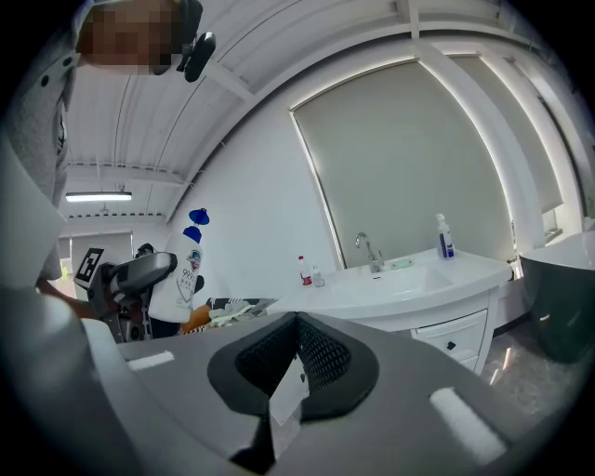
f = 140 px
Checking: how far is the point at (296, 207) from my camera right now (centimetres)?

112.6 centimetres or so.

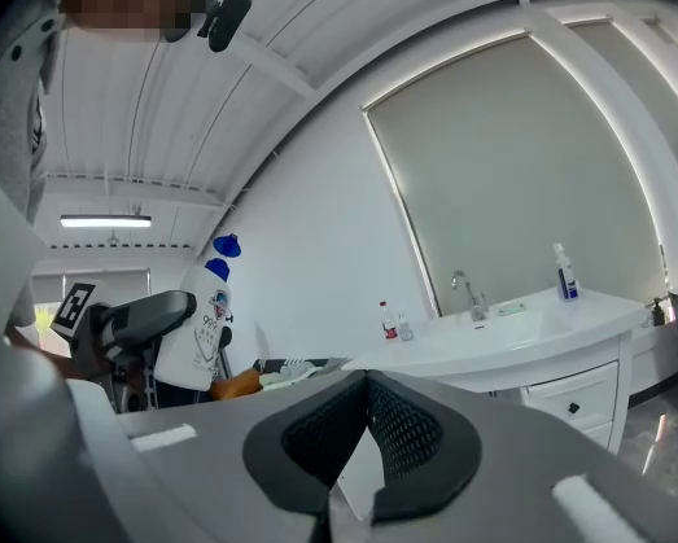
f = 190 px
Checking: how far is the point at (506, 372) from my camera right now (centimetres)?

39.3 centimetres or so.

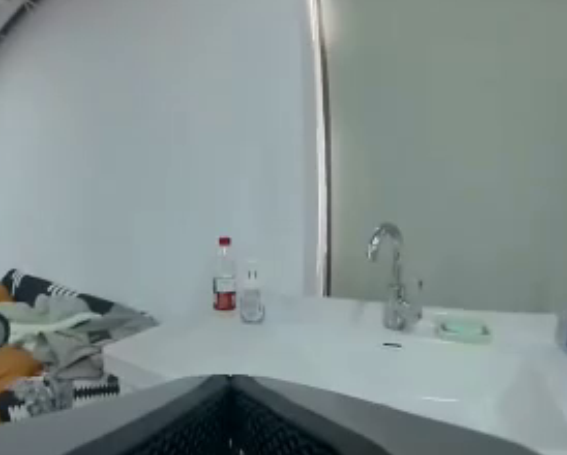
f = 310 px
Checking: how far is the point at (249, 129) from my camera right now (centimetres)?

95.8 centimetres or so.

